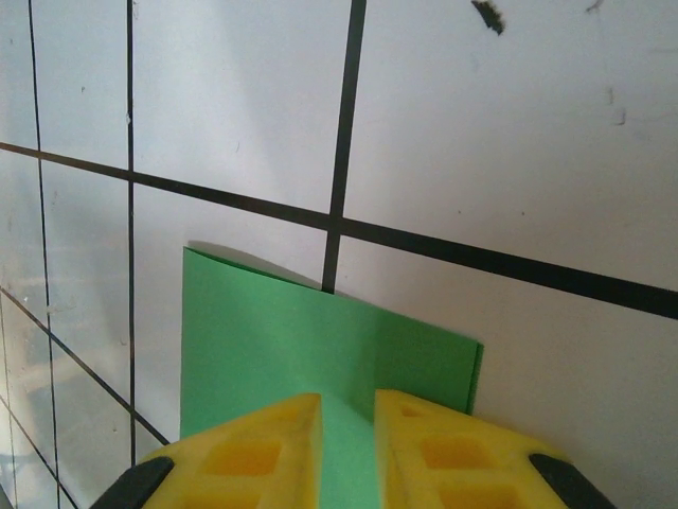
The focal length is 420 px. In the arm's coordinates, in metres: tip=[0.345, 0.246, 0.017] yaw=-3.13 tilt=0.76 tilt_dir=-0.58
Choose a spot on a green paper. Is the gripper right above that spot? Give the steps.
Green paper: at (267, 338)
Where the gripper would land: (362, 405)
Gap right in the image ~ -0.032 m
Gap up in the image ~ 0.011 m
Image right, in the arm's axes = (cos(yaw), sin(yaw)) = (cos(-3.13), sin(-3.13)) = (-1.000, -0.012)
Image up, in the arm's axes = (-sin(yaw), cos(yaw)) = (0.012, -1.000)
Move = gap right * image right + gap up * image up = -0.032 * (-1.000, -0.012) + 0.011 * (0.012, -1.000) = (0.032, -0.011) m
Target = tip + move = (0.345, 0.246) + (0.032, -0.011) = (0.377, 0.235) m
Length of the move = sqrt(0.032**2 + (-0.011)**2) = 0.034 m
Lined up (within 0.02 m)? 0.034 >= 0.02, so no
